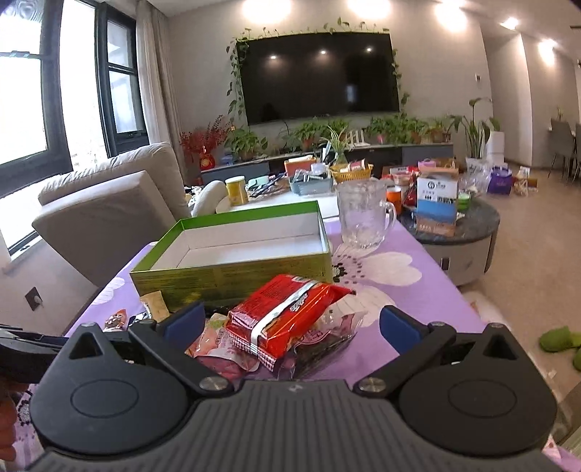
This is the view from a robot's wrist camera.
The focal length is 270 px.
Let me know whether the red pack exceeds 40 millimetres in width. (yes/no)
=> yes
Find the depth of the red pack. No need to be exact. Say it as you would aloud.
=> two hundred fourteen millimetres
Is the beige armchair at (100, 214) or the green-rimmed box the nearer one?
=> the green-rimmed box
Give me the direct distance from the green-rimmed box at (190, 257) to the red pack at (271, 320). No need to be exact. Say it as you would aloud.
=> three hundred thirty-two millimetres
